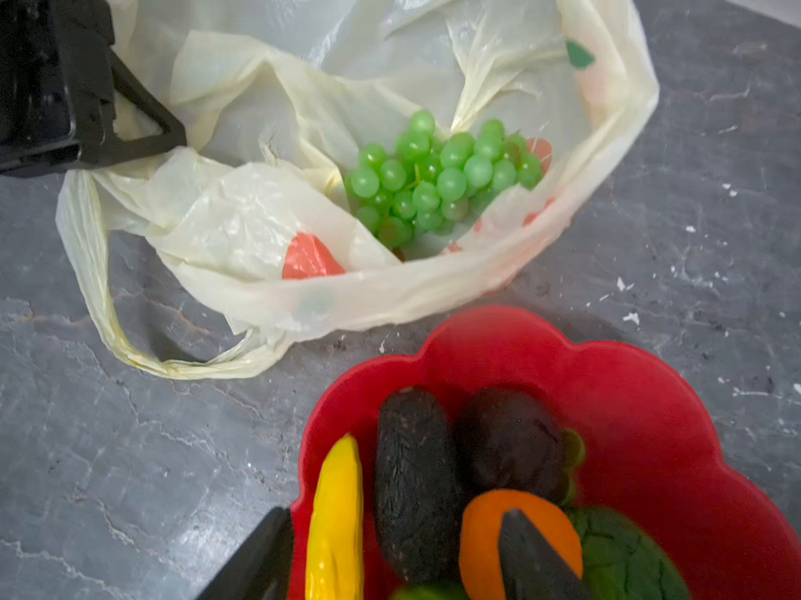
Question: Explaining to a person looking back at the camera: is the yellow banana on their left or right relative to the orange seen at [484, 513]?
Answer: right

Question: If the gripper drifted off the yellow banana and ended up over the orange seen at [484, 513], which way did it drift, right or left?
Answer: right

